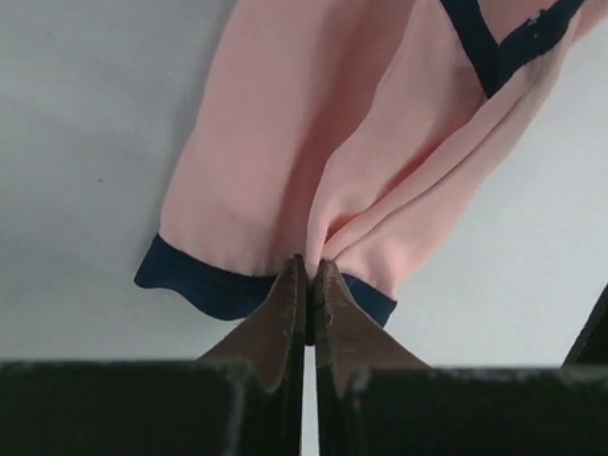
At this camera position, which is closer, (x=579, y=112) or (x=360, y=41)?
(x=360, y=41)

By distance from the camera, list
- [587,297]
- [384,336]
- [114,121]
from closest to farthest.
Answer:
1. [384,336]
2. [114,121]
3. [587,297]

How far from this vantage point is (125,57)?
14.5cm

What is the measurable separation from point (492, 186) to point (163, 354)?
0.134 metres

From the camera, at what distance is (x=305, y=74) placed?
0.512 ft

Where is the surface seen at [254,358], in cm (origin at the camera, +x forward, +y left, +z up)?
(8.2, 0.8, -2.1)

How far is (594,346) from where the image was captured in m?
0.257

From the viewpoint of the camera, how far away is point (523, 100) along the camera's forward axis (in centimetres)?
14.9

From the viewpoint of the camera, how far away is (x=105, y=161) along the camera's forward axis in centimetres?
15.0

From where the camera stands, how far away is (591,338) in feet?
0.847

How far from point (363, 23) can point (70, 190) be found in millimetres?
101

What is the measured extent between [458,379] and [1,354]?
0.524ft

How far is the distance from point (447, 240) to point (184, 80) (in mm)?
111

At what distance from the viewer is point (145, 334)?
16.9 centimetres

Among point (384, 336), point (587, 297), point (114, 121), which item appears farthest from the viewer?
point (587, 297)

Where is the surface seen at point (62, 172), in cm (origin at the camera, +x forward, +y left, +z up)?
(14.8, 6.8, 1.6)

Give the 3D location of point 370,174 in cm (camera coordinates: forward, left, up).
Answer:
(15.1, -1.9, 1.6)

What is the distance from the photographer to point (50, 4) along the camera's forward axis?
0.136 m

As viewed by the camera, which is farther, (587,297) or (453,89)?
(587,297)

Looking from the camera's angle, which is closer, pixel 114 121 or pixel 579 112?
pixel 114 121

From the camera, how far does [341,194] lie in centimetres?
14.9

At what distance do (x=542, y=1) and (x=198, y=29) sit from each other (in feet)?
0.364

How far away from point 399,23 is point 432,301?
0.342 ft
